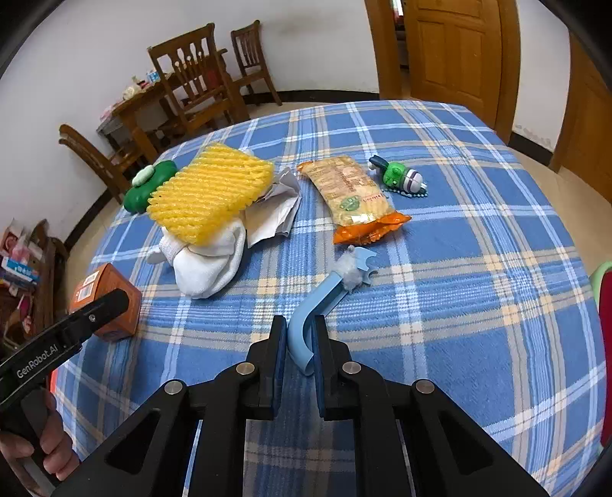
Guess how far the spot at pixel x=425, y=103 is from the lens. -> About 26.3 cm from the camera.
